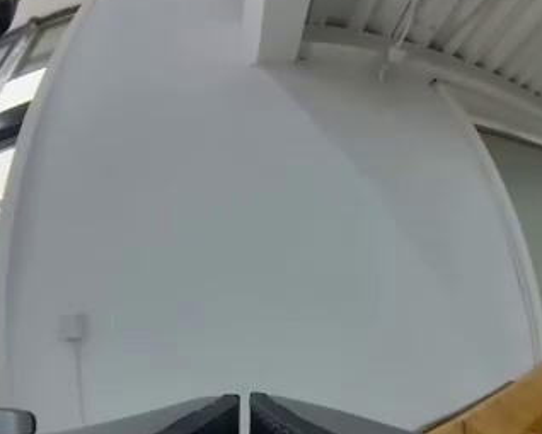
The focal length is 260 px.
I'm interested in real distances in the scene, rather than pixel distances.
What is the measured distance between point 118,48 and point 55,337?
1.480 m

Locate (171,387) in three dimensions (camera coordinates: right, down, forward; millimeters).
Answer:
(-287, 489, 605)

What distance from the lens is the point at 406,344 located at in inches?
30.72

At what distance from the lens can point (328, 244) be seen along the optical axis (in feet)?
2.916

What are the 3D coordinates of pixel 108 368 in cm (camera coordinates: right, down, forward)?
(-49.3, 44.4, 59.7)

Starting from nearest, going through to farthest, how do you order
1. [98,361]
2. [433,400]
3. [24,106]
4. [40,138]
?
[98,361] → [433,400] → [40,138] → [24,106]

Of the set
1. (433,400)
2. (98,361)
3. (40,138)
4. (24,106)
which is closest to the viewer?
(98,361)

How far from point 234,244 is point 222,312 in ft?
0.739

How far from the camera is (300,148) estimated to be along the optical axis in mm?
1052

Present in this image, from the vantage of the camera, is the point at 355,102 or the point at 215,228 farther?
the point at 355,102

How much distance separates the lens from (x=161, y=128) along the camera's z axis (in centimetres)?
99.6

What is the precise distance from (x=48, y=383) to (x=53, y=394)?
3.9cm

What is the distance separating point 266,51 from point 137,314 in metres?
1.281

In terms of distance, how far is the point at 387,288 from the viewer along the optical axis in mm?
859

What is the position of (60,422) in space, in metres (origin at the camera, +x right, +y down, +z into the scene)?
(-0.661, 0.619, 0.483)

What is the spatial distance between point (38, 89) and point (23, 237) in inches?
35.39

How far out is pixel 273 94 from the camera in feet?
3.841

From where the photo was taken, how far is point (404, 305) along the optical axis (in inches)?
33.17

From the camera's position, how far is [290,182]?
38.24 inches

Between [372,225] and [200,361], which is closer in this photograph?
[200,361]

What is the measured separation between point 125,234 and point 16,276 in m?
0.464

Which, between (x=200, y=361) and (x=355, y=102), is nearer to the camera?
(x=200, y=361)

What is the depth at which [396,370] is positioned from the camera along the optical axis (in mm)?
734
